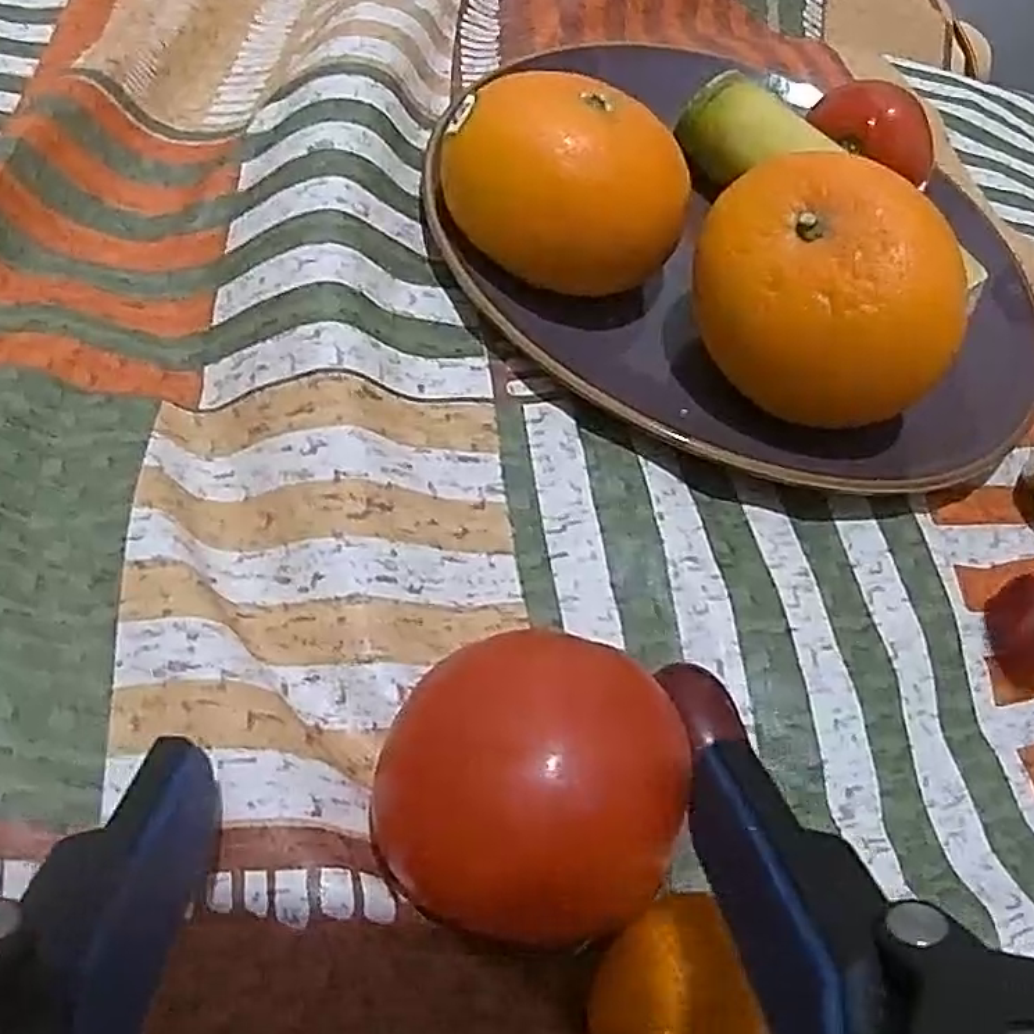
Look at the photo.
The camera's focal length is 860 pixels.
To reach the big red tomato @ column 532, row 779, which vertical direction in the picture must the dark plate @ column 632, row 353 travel? -> down
When the big red tomato @ column 532, row 779 is moved to the tiny orange @ column 677, row 1030, is the motion up or down in the image? -> down
Tell me: right or left, which way does the tiny orange @ column 677, row 1030 have to move to be centred across the width of the photo? -> left
Considering the gripper fingers open to 4 inches, is the big red tomato @ column 532, row 779 narrow enough to fit between them? -> yes
depth check: moving the dark plate @ column 632, row 353 to the tiny orange @ column 677, row 1030, does it go closer to the camera or farther from it? -> closer
